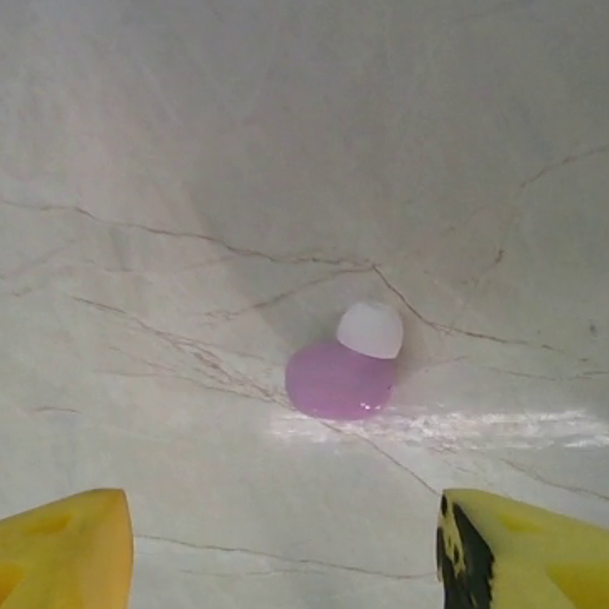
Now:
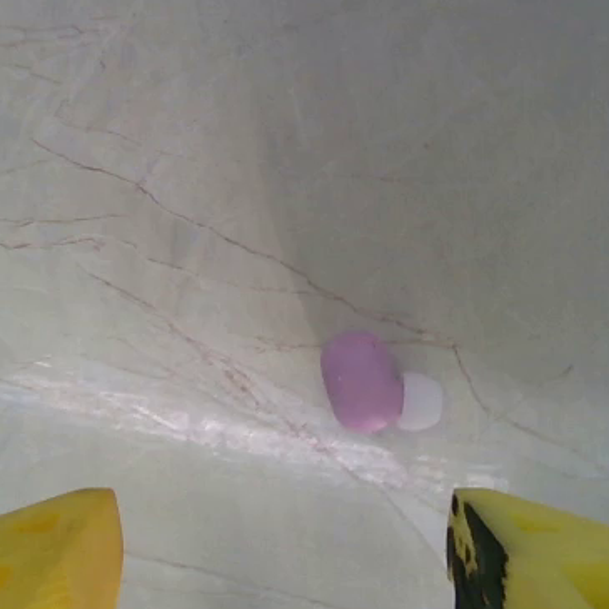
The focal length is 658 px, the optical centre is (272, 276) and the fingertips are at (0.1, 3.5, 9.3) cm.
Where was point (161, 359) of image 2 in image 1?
[145, 357]
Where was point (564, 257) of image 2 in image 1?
[443, 130]
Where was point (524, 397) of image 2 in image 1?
[466, 301]
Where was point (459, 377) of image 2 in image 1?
[392, 298]
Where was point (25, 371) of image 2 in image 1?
[65, 396]
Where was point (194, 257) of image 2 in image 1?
[135, 256]
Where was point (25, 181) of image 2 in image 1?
[9, 235]
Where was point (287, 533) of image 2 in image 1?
[300, 500]
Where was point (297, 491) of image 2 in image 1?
[293, 455]
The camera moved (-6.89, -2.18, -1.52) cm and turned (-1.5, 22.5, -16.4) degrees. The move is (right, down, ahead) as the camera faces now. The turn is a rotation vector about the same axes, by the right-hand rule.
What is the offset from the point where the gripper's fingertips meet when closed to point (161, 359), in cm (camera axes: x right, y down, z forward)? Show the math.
Match in image 1: (145, 357)
Lens distortion: small
Corrected for the turn = (145, 357) rotated by (1.5, -22.5, 16.4) degrees = (-178, 265)
Disparity in x = -178 - 161 = -339 px
Pixels from centre = -178 - 272 = -450 px
Depth = (focal length × move right - pixels from centre × move ahead) / disparity = (658 × (-6.89) - (-450) × (-1.52)) / (-339) = (-4533.62 - 684) / (-339) = -5217.62 / (-339) = 15.4 cm
Right of the camera = (x - centre x) × depth / focal length = (161 - 272) × 15.4 / 658 = -2.6 cm
Down from the camera = (y - centre y) × depth / focal length = (359 - 276) × 15.4 / 658 = 1.9 cm
From the fingertips = (right, down, depth) - fingertips = (-2.6, 1.9, 15.4) - (0.1, 3.5, 9.3) = (-2.7, -1.6, 6.1) cm
Between the fingers? no
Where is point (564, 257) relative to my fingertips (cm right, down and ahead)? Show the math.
Match in image 1: (443, 130)
Lens distortion: small
Corrected for the turn = (443, 130) rotated by (1.5, -22.5, 16.4) degrees = (220, 134)
Disparity in x = 220 - 564 = -344 px
Pixels from centre = 220 - 272 = -52 px
Depth = (focal length × move right - pixels from centre × move ahead) / disparity = (658 × (-6.89) - (-52) × (-1.52)) / (-344) = (-4533.62 - 79.04) / (-344) = -4612.66 / (-344) = 13.4 cm
Right of the camera = (x - centre x) × depth / focal length = (564 - 272) × 13.4 / 658 = 5.9 cm
Down from the camera = (y - centre y) × depth / focal length = (257 - 276) × 13.4 / 658 = -0.4 cm
From the fingertips = (right, down, depth) - fingertips = (5.9, -0.4, 13.4) - (0.1, 3.5, 9.3) = (5.8, -3.9, 4.1) cm
Between the fingers? no
